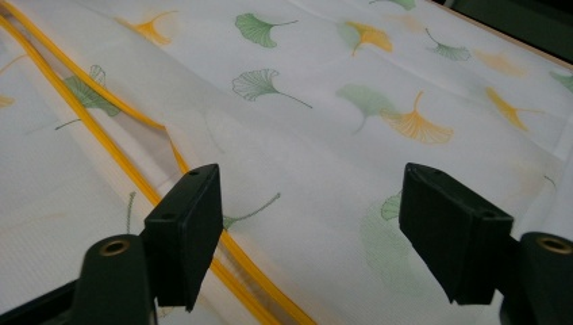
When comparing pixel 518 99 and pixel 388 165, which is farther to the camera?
pixel 518 99

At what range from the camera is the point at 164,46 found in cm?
24.7

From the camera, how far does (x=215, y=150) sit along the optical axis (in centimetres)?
19.2

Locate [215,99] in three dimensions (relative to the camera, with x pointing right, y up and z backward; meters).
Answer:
(-0.053, 0.047, -0.220)

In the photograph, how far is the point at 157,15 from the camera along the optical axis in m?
0.274

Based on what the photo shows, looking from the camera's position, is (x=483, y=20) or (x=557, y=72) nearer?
(x=557, y=72)

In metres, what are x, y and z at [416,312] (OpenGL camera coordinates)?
(0.069, -0.079, -0.155)

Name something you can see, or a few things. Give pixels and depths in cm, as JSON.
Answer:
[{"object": "white leaf-print bag", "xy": [325, 136], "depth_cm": 21.8}]

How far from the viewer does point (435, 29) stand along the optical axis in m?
0.353

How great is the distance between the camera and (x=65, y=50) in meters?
0.225

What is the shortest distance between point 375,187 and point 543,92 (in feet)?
0.856

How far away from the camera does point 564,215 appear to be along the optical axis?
0.216 m

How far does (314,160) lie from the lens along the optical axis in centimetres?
20.2

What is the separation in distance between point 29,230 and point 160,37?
180 mm

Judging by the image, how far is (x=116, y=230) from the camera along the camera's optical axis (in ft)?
0.501

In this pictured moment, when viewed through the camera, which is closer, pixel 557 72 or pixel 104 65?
pixel 104 65

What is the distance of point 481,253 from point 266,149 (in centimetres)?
14.8
